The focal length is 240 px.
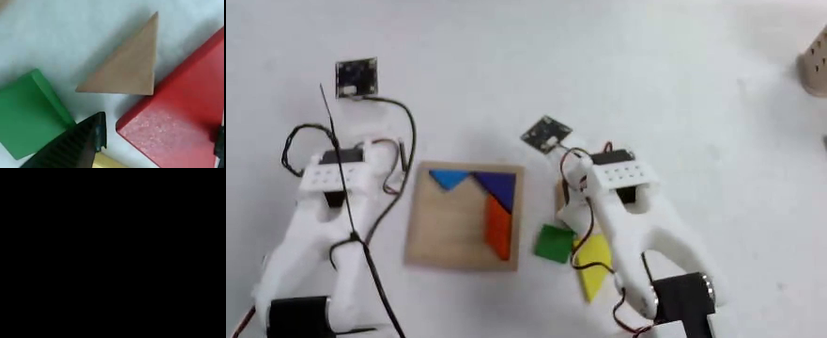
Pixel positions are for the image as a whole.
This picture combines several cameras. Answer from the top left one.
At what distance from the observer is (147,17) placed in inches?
3.89

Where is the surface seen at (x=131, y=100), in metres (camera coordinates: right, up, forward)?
(0.009, -0.008, 0.114)

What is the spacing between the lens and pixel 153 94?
106 mm

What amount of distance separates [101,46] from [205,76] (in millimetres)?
45

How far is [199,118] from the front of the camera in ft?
0.35

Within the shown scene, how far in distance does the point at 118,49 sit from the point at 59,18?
2.7cm

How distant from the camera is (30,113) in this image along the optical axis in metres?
0.11

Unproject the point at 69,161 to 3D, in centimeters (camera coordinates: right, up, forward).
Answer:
(-1.6, -2.9, 9.1)

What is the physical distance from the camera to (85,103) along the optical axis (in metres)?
0.12

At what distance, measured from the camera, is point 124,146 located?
125 mm

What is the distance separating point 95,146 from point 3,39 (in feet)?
0.20

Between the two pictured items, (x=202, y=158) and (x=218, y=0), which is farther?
(x=202, y=158)

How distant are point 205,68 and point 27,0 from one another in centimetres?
7.6

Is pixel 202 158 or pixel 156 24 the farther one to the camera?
pixel 202 158

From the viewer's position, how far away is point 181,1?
9.6 cm

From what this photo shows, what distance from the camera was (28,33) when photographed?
0.340ft

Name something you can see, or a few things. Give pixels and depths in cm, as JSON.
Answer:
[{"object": "red triangle", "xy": [184, 114], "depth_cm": 10.6}, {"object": "green square", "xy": [21, 114], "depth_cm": 10.9}, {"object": "tan triangle", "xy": [126, 62], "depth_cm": 9.8}]
